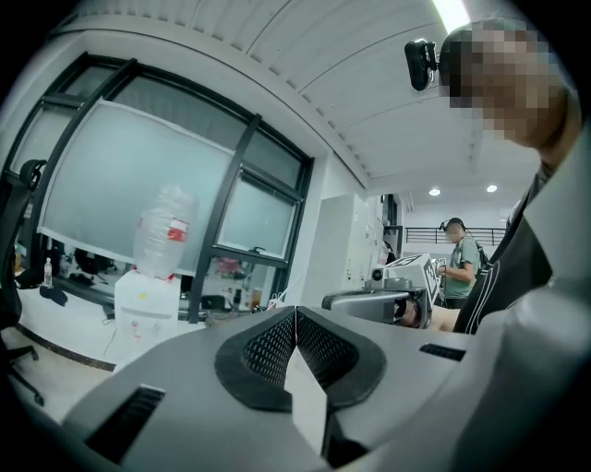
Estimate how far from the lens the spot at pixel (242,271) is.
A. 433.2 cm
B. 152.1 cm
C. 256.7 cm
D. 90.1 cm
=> B
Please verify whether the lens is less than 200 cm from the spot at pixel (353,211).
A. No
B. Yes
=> B
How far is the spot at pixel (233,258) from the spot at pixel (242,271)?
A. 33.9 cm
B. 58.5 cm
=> A
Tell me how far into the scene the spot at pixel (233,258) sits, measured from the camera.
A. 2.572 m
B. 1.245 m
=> B
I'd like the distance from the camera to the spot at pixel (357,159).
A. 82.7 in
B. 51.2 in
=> A
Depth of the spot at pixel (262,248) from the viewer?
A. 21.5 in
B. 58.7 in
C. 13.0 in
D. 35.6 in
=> B
